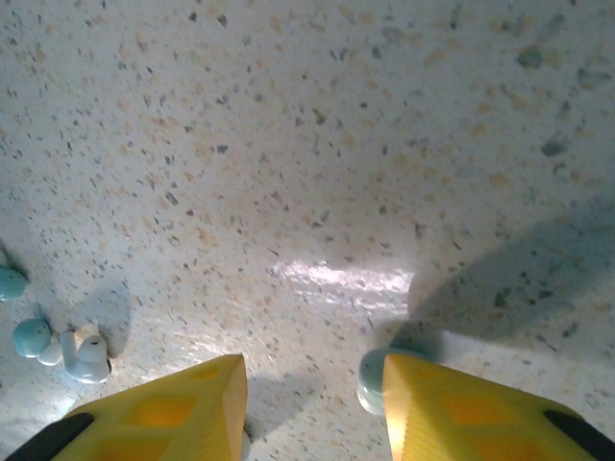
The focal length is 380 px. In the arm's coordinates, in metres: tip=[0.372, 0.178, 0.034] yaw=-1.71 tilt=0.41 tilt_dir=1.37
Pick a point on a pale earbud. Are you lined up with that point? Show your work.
Pale earbud: pixel (88, 365)
Spot straight below the gripper: (344, 321)
Offset right in the image ≈ -0.120 m
Offset up in the image ≈ -0.056 m
Image right, in the arm's axes = (cos(yaw), sin(yaw)) = (cos(-1.71), sin(-1.71)) = (-0.139, -0.990)
Image up, in the arm's axes = (-sin(yaw), cos(yaw)) = (0.990, -0.139)
Move = offset right * image right + offset up * image up = -0.120 * (-0.139, -0.990) + (-0.056) * (0.990, -0.139) = (-0.039, 0.127) m
Goal = tip + move = (0.372, 0.178) + (-0.039, 0.127) = (0.333, 0.305) m
Distance to move = sqrt((-0.039)^2 + 0.127^2) = 0.133 m
Lined up (within 0.02 m)? 0.133 >= 0.02, so no
